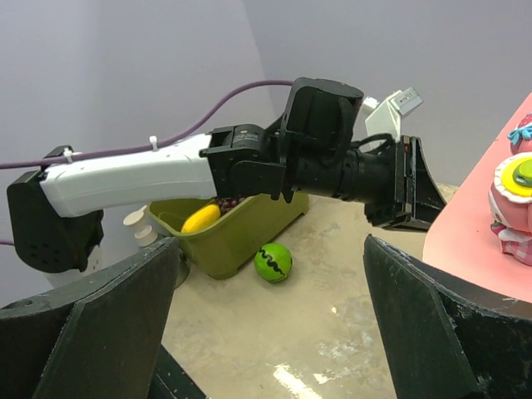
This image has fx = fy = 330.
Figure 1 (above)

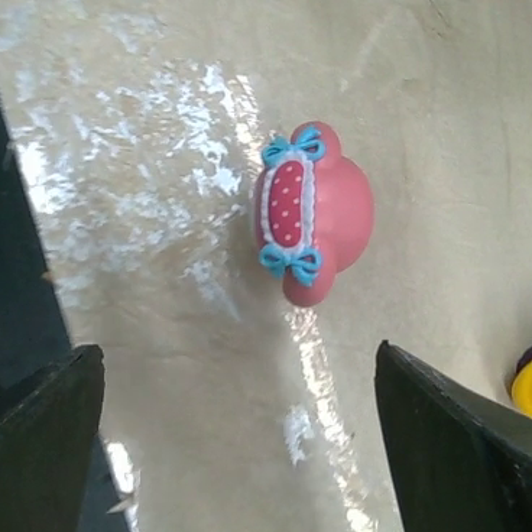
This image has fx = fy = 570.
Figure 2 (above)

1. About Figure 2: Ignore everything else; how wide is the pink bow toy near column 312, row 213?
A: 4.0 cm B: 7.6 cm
A: 4.0 cm
